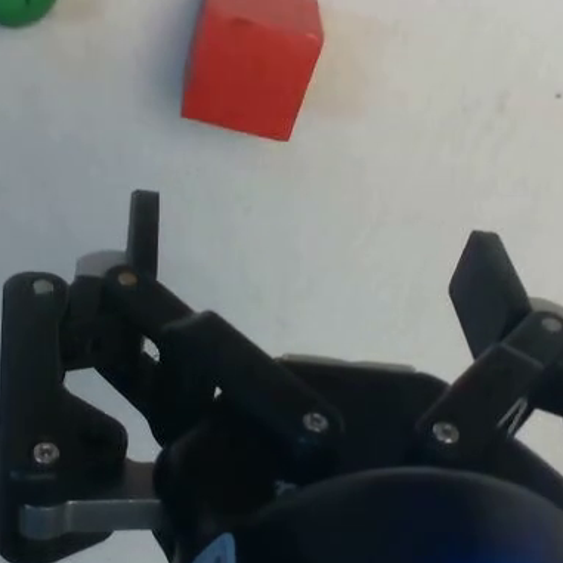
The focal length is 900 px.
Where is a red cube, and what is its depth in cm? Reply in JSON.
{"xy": [260, 36], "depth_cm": 36.7}
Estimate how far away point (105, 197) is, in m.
0.474
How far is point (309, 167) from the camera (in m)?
0.461
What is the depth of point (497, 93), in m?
0.433
